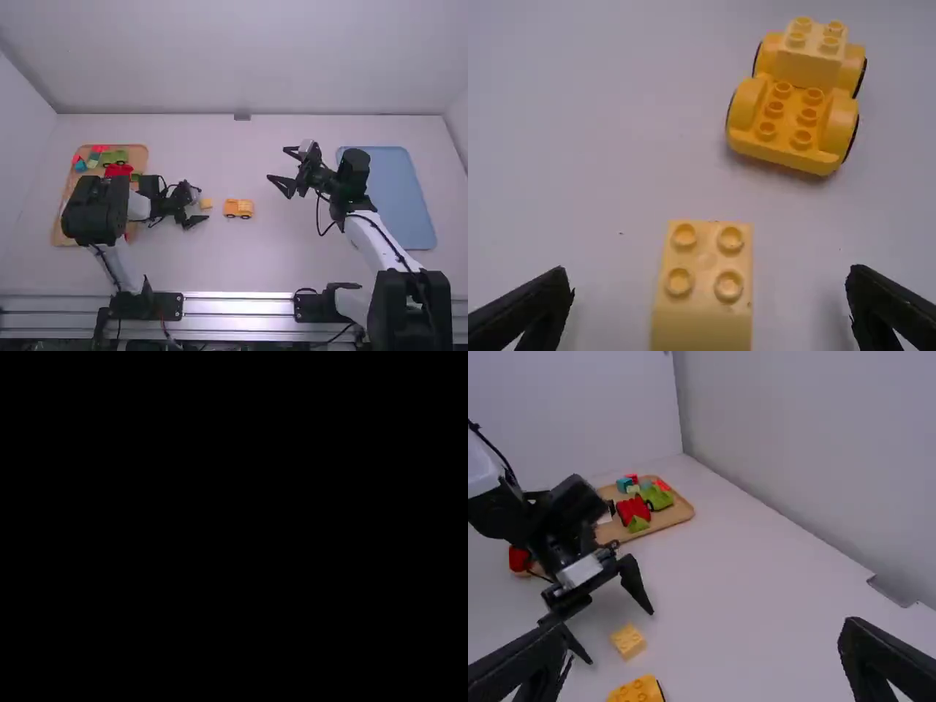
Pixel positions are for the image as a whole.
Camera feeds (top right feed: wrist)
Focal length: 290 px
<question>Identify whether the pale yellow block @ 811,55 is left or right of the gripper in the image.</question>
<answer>right</answer>
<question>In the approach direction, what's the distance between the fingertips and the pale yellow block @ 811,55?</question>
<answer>8.1 centimetres</answer>
